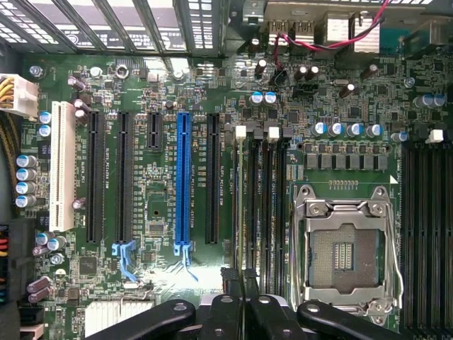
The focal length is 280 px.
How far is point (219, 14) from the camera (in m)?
0.149
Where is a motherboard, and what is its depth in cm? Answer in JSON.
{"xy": [175, 175], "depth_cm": 20.0}
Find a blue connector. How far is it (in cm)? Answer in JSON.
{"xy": [122, 251], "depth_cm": 18.5}
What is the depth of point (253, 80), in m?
0.204
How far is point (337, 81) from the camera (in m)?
0.204
